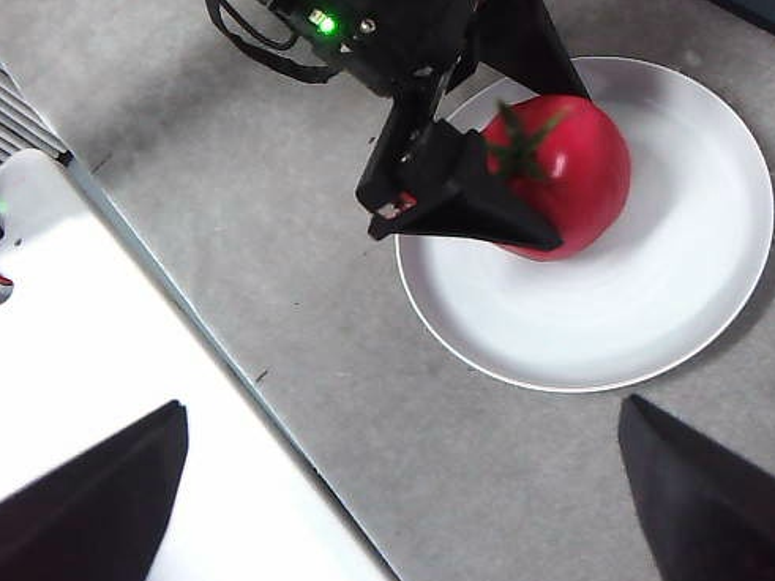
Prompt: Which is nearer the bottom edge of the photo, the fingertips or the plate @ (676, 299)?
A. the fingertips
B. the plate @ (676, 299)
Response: A. the fingertips

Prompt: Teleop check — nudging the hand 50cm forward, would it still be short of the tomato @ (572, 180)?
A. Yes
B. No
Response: B. No

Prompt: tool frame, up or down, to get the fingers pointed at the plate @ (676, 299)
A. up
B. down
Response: B. down

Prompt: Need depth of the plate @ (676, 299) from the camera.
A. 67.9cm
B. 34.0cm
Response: B. 34.0cm

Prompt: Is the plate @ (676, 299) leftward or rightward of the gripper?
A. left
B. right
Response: B. right

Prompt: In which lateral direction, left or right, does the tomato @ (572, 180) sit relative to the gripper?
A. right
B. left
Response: A. right

